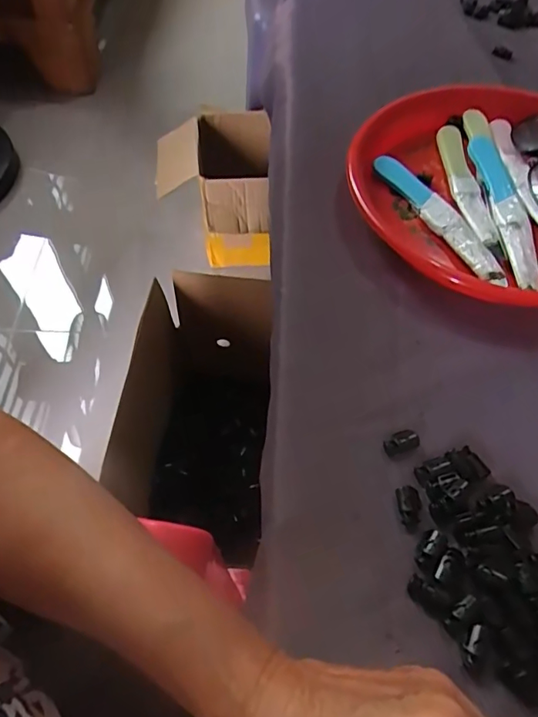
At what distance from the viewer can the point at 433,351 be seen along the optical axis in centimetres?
35.0

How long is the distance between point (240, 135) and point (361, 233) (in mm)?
826

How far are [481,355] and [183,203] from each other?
0.79 metres

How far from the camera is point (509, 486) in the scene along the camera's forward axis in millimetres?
297

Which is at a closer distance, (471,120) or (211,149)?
(471,120)

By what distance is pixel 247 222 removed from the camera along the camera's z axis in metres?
0.98

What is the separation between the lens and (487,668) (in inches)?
9.73

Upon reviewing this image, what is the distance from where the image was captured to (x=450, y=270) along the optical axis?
15.02 inches

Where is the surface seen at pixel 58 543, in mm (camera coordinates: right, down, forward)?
(-98, 86, 240)

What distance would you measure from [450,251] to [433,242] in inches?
0.61

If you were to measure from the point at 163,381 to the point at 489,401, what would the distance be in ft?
1.81

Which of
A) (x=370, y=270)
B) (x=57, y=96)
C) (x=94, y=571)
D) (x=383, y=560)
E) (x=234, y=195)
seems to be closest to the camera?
(x=94, y=571)

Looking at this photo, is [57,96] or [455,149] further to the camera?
[57,96]

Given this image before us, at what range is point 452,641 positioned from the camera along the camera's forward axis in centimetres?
25.6

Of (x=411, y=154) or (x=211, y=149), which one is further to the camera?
(x=211, y=149)

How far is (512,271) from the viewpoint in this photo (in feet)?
1.26

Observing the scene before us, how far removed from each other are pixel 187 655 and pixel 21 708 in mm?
124

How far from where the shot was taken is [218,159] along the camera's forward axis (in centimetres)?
117.7

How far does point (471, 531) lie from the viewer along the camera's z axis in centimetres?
27.9

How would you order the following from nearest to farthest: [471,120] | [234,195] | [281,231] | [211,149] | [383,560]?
1. [383,560]
2. [281,231]
3. [471,120]
4. [234,195]
5. [211,149]

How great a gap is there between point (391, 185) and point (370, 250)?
87 mm

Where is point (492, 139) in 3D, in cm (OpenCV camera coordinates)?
(20.4, -19.9, 47.2)

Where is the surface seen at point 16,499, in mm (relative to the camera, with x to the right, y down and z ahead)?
(-120, 67, 246)
